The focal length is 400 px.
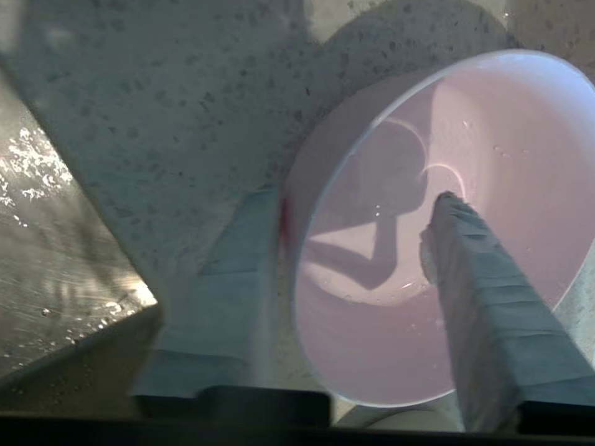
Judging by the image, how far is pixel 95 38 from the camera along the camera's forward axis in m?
0.11

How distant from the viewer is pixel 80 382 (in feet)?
1.19

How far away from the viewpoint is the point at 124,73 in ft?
0.39

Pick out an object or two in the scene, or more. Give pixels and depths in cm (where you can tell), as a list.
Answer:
- pale pink cup (511, 155)
- speckled counter (168, 92): 12.3 cm

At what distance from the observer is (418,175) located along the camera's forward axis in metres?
0.16

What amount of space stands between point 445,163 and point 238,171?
0.09 m

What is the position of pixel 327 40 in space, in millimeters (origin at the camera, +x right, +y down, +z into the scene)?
(10, -60, 132)

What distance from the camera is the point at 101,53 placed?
0.373ft

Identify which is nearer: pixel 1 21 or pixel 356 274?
pixel 1 21

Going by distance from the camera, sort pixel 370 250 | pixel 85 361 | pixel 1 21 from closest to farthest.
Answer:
1. pixel 1 21
2. pixel 370 250
3. pixel 85 361

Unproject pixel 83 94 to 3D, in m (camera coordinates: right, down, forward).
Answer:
(-0.060, -0.036, 0.116)

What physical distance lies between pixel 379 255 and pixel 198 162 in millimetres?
84

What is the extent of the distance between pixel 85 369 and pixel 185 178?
320 millimetres

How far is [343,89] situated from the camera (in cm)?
14.0

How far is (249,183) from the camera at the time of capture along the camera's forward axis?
5.59 inches

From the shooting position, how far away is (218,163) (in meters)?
0.14

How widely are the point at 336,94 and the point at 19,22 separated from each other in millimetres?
91

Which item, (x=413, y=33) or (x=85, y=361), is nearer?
(x=413, y=33)
